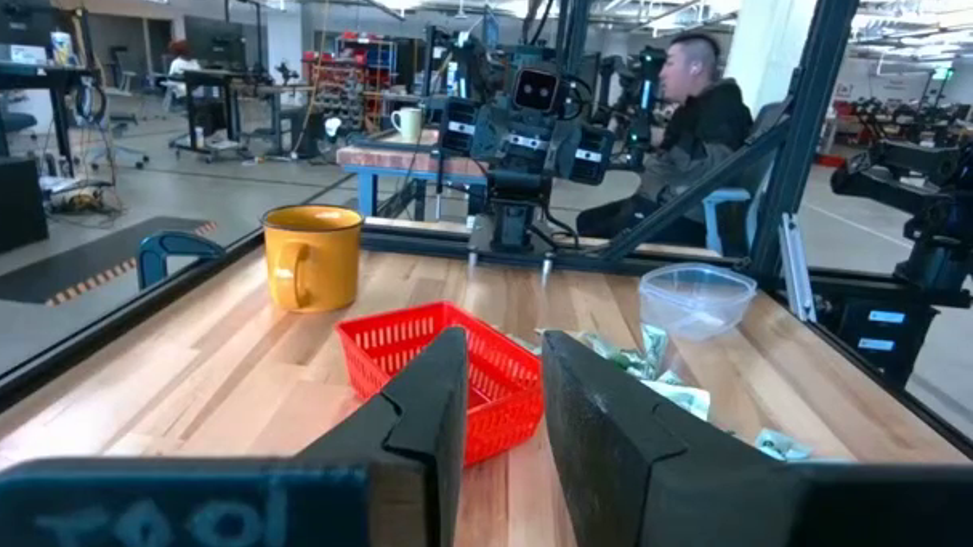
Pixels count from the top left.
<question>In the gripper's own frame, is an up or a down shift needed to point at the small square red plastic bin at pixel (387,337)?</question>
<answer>Down</answer>
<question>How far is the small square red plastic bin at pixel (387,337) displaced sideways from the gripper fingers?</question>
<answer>3.0 inches left</answer>
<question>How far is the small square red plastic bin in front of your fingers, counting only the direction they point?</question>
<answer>About 11.8 inches</answer>
